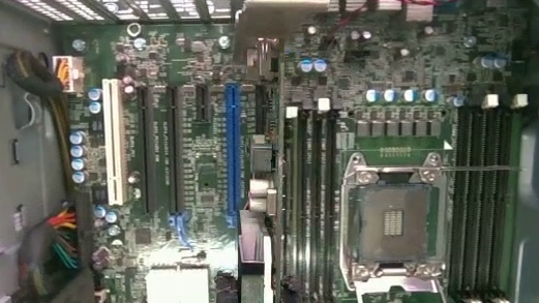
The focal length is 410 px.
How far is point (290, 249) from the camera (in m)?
0.30
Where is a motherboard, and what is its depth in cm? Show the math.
Location: (394, 113)
Opposite edges: (72, 158), (516, 177)
Size in the image = sqrt((516 - 72)**2 + (177 - 158)**2) = 444 px
Physical size ~ 31.9 cm
Distance from the camera = focal length * physical size / size in the image = 410 * 31.9 / 444 = 29.5 cm
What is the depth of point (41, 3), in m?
0.22
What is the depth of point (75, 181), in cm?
28.4
